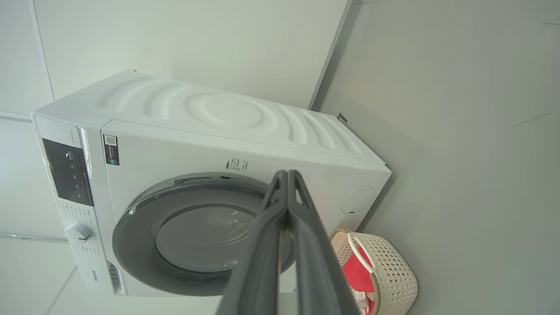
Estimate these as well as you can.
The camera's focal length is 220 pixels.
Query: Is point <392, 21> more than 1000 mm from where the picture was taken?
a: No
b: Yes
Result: a: No
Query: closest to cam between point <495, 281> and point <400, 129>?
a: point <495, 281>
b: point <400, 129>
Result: a: point <495, 281>
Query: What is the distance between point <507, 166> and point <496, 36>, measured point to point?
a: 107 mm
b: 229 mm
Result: b: 229 mm
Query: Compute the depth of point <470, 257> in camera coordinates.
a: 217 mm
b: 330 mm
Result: b: 330 mm
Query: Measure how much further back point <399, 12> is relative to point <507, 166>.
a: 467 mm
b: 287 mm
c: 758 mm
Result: b: 287 mm
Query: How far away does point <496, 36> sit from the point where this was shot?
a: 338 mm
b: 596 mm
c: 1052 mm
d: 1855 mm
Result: a: 338 mm
